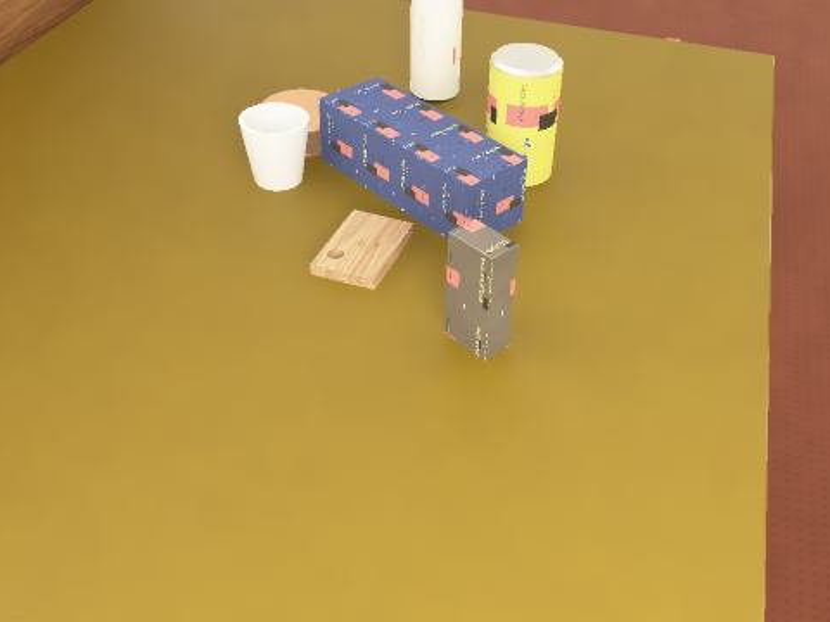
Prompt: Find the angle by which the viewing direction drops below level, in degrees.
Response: 39

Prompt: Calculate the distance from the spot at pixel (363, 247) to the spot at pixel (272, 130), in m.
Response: 0.173

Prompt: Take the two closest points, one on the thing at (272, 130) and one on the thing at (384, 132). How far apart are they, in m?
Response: 0.021

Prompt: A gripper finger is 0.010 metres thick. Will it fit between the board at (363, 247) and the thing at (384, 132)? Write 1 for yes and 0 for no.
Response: 1

